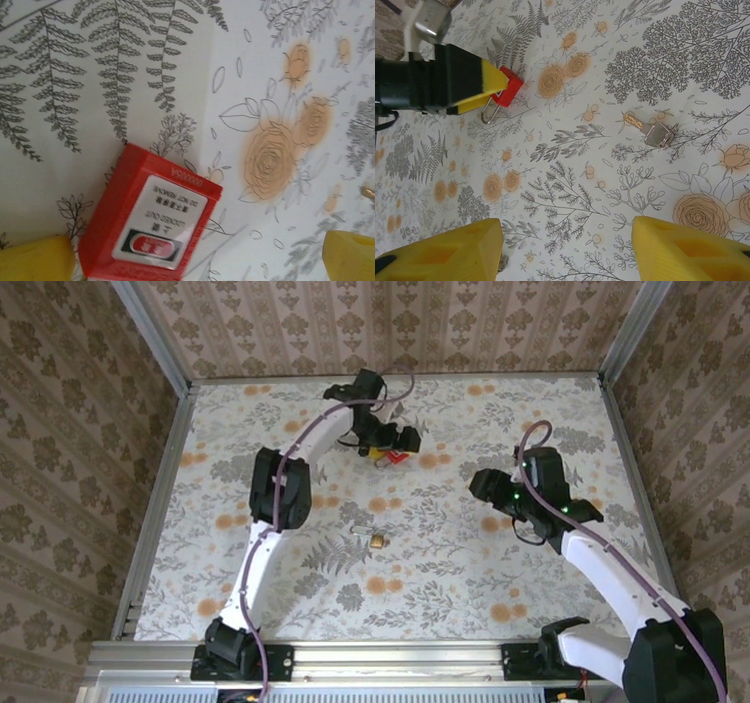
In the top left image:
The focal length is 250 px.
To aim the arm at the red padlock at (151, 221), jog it 15 millimeters left and 13 millimeters up.
